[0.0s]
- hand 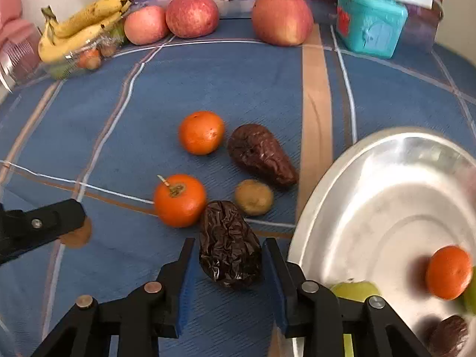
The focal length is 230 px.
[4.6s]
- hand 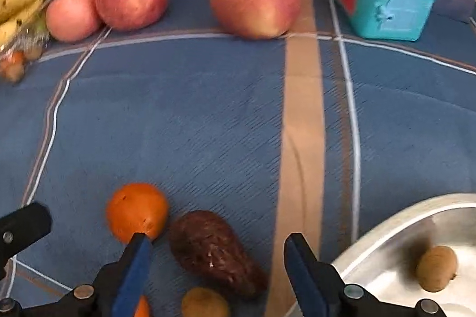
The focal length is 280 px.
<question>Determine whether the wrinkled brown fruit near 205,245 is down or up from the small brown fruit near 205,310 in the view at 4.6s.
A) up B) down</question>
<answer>A)</answer>
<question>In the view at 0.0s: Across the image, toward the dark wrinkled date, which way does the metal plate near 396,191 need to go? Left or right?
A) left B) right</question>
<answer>A)</answer>
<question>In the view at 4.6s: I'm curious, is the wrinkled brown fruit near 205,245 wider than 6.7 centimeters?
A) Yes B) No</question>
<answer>B)</answer>
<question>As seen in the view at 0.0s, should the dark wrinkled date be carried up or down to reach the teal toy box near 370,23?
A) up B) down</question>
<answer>A)</answer>
